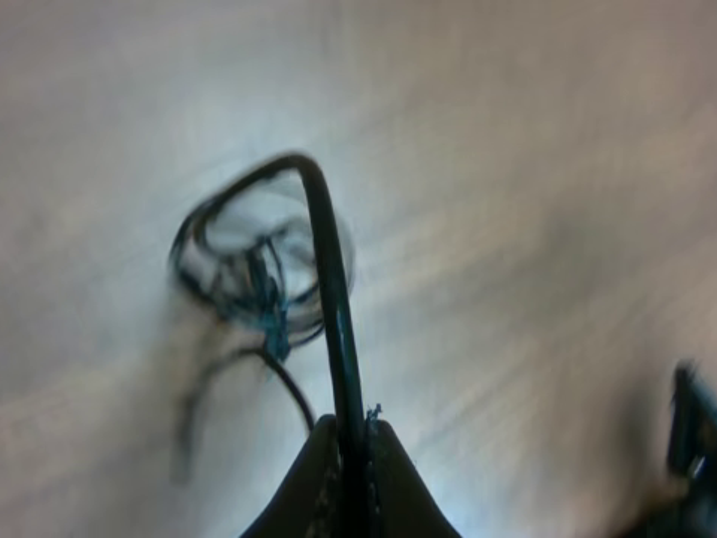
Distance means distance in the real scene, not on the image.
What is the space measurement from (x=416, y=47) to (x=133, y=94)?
0.26 metres

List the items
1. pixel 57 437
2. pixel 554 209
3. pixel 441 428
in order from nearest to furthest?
pixel 57 437
pixel 441 428
pixel 554 209

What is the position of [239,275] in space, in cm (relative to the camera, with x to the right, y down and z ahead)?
(-10.1, 0.6, 41.4)

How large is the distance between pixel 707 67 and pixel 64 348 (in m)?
0.71

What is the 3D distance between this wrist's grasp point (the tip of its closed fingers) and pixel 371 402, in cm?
35.2

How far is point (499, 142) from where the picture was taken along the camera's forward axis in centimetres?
47.6

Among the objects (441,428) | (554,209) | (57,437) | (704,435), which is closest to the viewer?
(704,435)

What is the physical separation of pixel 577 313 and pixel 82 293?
45.4cm

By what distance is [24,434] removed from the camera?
1.220 feet

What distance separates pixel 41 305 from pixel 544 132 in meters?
0.48

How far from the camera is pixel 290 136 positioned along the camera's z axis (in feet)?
1.41

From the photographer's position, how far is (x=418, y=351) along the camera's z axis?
0.45 metres

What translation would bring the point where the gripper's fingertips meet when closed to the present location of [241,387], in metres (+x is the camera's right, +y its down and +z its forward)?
(-0.099, 0.067, 0.316)

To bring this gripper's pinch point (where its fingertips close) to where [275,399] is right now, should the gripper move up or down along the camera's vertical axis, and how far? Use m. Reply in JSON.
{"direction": "down", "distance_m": 0.078}

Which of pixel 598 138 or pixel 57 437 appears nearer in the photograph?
pixel 57 437

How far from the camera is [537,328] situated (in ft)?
1.57

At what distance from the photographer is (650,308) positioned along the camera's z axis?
0.51 meters

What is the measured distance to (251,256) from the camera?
1.368 feet

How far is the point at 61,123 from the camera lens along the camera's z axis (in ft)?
1.27

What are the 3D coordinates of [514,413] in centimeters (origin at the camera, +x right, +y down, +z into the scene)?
(15.2, 14.0, 47.0)

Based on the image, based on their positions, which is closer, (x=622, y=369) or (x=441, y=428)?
(x=441, y=428)

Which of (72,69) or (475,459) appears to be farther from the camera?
(475,459)

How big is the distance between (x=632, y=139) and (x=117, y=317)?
533 mm

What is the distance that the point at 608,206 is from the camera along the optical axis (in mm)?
504

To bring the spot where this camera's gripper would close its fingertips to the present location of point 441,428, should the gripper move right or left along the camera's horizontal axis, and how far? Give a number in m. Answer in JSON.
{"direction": "right", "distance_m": 0.078}

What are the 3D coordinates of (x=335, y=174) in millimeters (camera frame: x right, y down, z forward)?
(-21, -85, 437)

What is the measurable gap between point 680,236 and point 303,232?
0.41 metres
